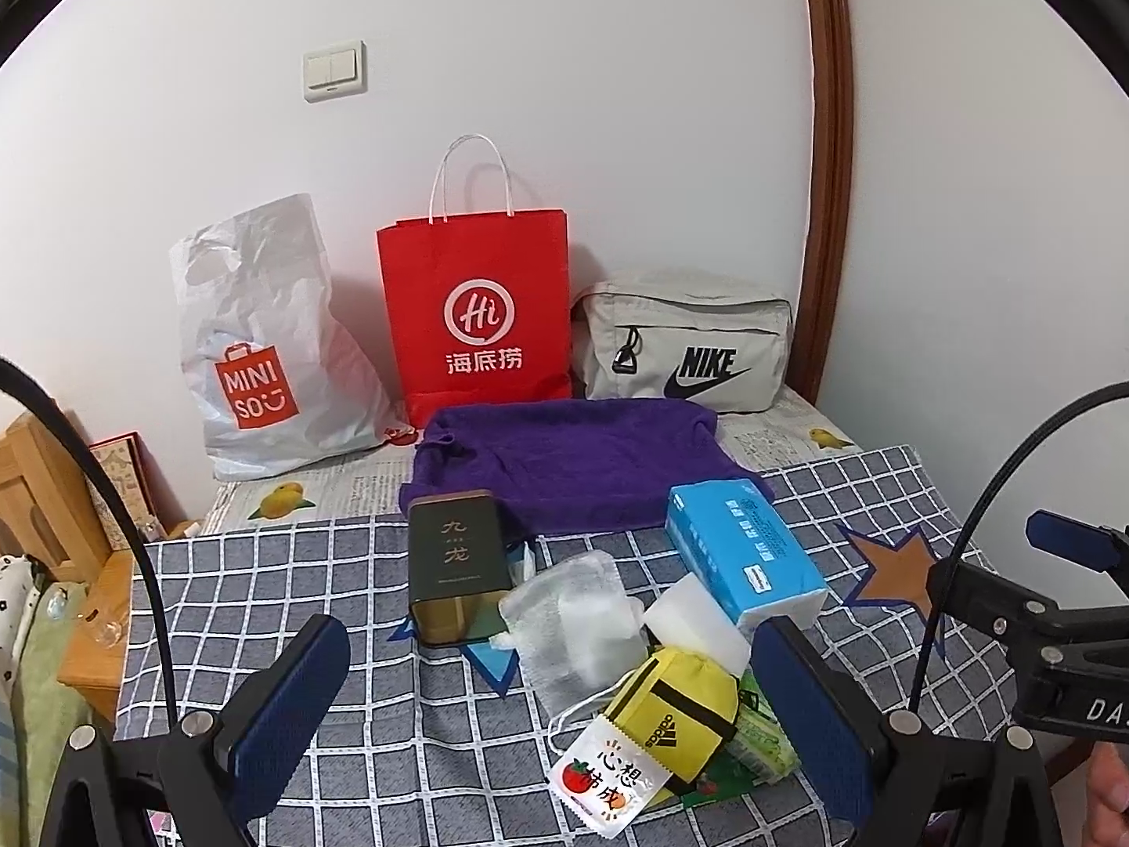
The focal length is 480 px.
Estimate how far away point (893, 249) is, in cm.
56.9
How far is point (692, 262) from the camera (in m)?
0.714
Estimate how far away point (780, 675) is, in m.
0.092
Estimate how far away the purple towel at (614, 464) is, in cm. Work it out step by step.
True size ≈ 34.4 cm
Edges: (413, 475), (730, 458)
Size in the image = √((730 - 413)² + (475 - 458)²) = 317 px
Depth = focal length · true size / size in the image = 480 · 34.4 / 317 = 52.1 cm
